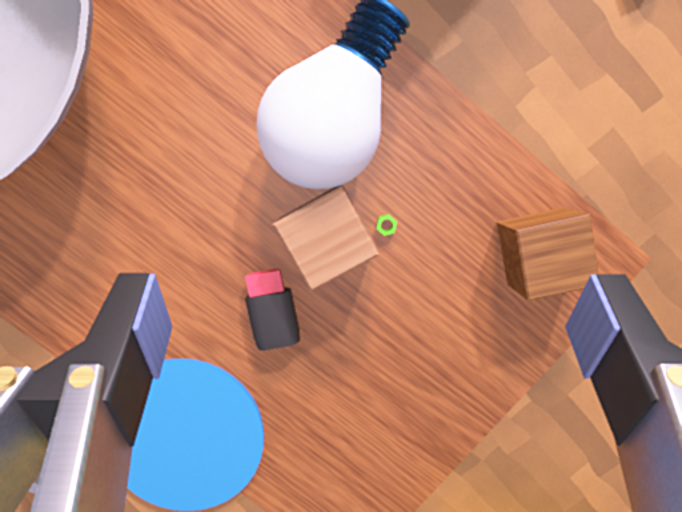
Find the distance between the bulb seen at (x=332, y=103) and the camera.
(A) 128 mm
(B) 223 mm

(B)

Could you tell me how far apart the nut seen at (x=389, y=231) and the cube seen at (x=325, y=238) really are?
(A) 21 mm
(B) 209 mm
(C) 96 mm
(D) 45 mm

(D)

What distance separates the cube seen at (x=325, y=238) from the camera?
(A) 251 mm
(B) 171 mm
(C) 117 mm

(A)

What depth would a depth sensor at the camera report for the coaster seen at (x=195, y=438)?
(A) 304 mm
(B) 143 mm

(A)

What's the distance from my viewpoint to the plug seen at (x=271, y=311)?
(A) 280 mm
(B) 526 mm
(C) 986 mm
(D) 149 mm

(A)

